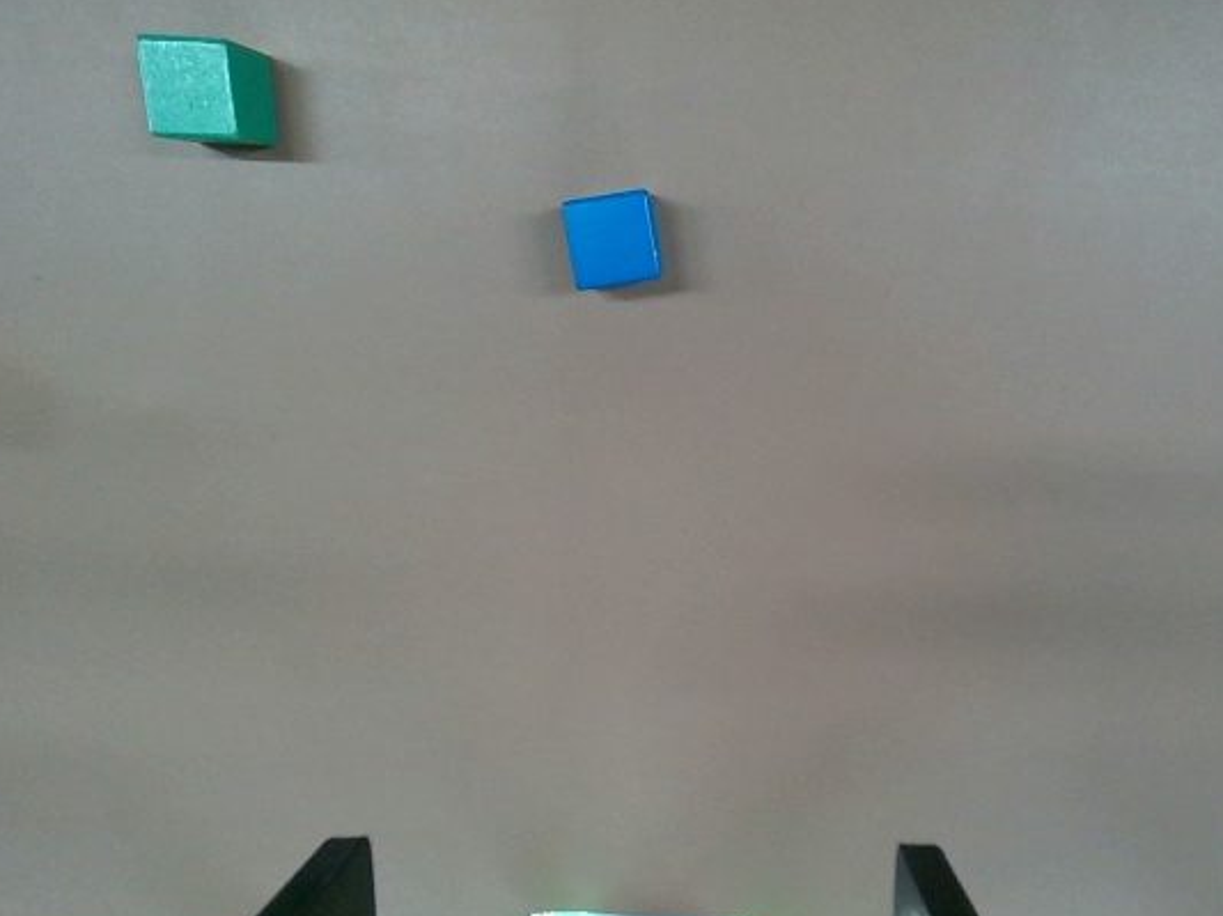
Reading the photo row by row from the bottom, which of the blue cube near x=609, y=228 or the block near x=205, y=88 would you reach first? The blue cube.
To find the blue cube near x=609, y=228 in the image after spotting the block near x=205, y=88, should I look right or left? Right.
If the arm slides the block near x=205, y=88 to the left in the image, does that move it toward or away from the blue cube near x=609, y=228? Away from.
